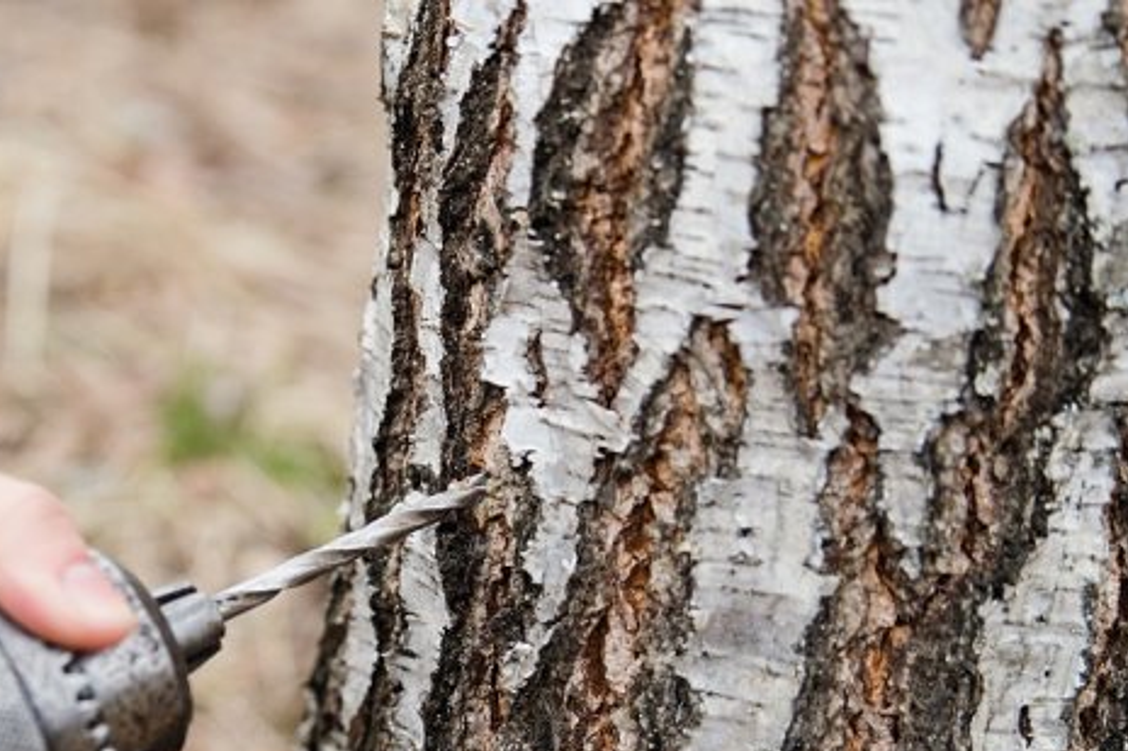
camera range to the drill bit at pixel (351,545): 0.51 meters
